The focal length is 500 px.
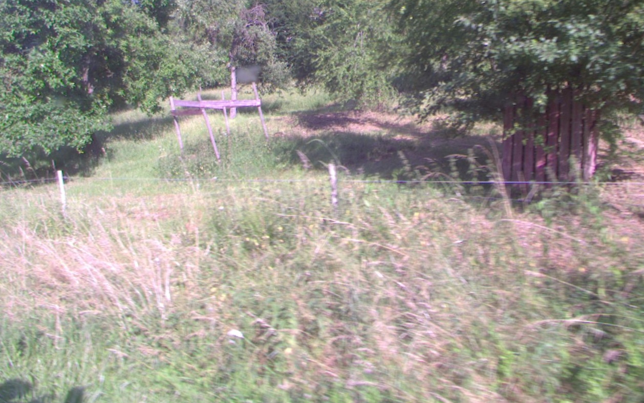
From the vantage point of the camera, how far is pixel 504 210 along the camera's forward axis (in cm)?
777

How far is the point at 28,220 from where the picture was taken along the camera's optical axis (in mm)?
7959

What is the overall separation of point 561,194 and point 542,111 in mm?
1359

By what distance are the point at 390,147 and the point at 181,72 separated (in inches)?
302

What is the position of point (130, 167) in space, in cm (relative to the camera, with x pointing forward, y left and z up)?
(1542, 559, 97)

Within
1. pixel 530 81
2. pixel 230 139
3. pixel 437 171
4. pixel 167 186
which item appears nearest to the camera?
pixel 530 81

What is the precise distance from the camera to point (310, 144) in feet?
45.8

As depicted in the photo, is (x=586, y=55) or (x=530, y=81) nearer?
(x=586, y=55)

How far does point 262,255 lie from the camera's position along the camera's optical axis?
5756 mm

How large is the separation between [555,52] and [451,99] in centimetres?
315

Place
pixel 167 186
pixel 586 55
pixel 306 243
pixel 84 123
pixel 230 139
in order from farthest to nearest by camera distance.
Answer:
pixel 84 123, pixel 230 139, pixel 167 186, pixel 586 55, pixel 306 243

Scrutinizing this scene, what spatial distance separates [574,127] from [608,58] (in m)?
3.03

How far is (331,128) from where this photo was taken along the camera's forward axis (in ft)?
56.2

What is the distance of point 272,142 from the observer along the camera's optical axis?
13.4m

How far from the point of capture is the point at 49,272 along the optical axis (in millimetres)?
5652

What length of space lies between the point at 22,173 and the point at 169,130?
4970 mm

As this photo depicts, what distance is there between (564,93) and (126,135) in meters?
18.1

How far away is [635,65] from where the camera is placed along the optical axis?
21.9ft

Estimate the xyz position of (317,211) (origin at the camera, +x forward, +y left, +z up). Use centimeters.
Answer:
(535, 3, -10)

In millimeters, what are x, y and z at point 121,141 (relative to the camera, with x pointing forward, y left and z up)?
(18546, 7071, 2084)

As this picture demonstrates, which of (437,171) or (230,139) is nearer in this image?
(437,171)

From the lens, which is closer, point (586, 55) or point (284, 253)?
point (284, 253)

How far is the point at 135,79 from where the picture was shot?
56.5 ft
